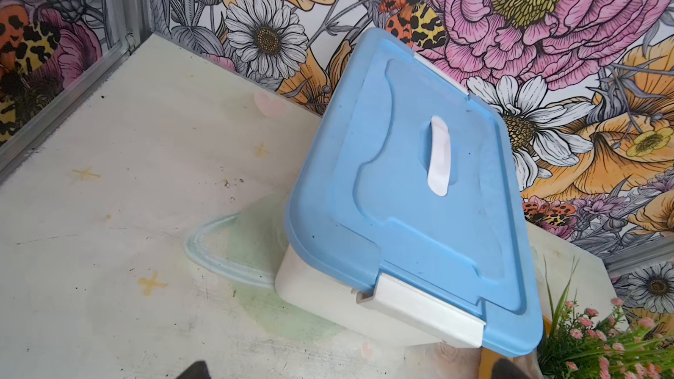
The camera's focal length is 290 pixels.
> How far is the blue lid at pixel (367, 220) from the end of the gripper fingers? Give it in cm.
About 13cm
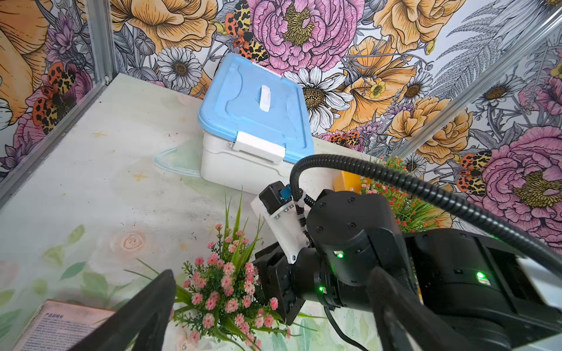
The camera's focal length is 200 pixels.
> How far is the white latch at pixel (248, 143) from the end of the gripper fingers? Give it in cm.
About 27cm
